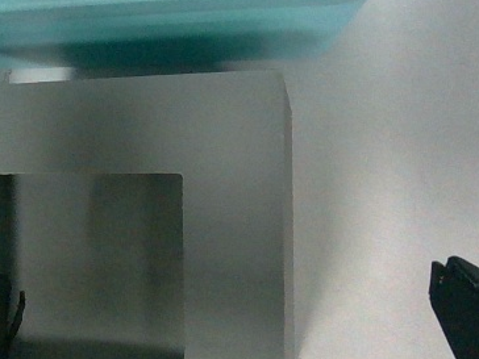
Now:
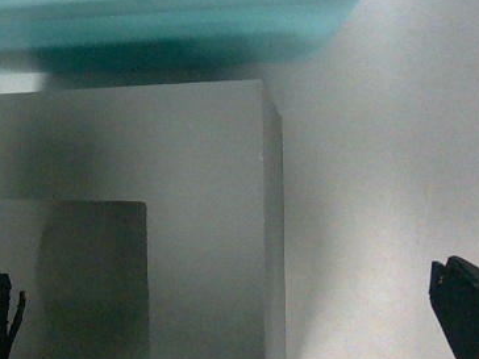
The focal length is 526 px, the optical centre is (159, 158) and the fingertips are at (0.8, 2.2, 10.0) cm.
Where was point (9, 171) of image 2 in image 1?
[59, 148]
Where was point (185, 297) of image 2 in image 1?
[216, 258]
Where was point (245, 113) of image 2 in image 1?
[267, 98]
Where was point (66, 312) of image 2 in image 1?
[107, 272]
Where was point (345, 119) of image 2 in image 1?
[349, 109]
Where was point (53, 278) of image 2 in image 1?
[95, 242]
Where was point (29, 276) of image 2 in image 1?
[74, 241]
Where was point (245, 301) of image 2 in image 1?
[270, 261]
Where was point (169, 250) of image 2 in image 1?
[201, 216]
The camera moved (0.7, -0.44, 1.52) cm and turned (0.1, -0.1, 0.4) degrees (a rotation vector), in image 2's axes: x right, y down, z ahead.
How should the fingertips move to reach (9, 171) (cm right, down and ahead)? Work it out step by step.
Match in image 1: (59, 148)
Lens distortion: small
With the camera's turn undone = (59, 148) rotated by (-0.1, 0.1, -0.4) degrees = (60, 150)
Parallax in x = 60 − 9 = 51 px
Pixels from centre = 60 − 159 = -99 px
Depth = (focal length × move right − pixels from centre × move ahead) / parallax = (526 × 0.7 − (-99) × 1.52) / 51 = (368.2 − (-150.48)) / 51 = 518.68 / 51 = 10.2 cm
Right of the camera = (x − centre x) × depth / focal length = (9 − 159) × 10.2 / 526 = -2.9 cm
Down from the camera = (y − centre y) × depth / focal length = (171 − 158) × 10.2 / 526 = 0.3 cm
From the fingertips = (right, down, depth) − fingertips = (-2.9, 0.3, 10.2) − (0.8, 2.2, 10.0) = (-3.7, -1.9, 0.2) cm
Would the fingertips close on that exact spot? maybe
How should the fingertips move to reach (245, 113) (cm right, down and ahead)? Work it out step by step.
Match in image 1: (267, 98)
Lens distortion: small
With the camera's turn undone = (267, 98) rotated by (-0.1, 0.1, -0.4) degrees = (268, 98)
Parallax in x = 268 − 245 = 23 px
Pixels from centre = 268 − 159 = 109 px
Depth = (focal length × move right − pixels from centre × move ahead) / parallax = (526 × 0.7 − 109 × 1.52) / 23 = (368.2 − 165.68) / 23 = 202.52 / 23 = 8.8 cm
Right of the camera = (x − centre x) × depth / focal length = (245 − 159) × 8.8 / 526 = 1.4 cm
Down from the camera = (y − centre y) × depth / focal length = (113 − 158) × 8.8 / 526 = -0.8 cm
From the fingertips = (right, down, depth) − fingertips = (1.4, -0.8, 8.8) − (0.8, 2.2, 10.0) = (0.6, -3.0, -1.2) cm
Would the fingertips close on that exact spot? no
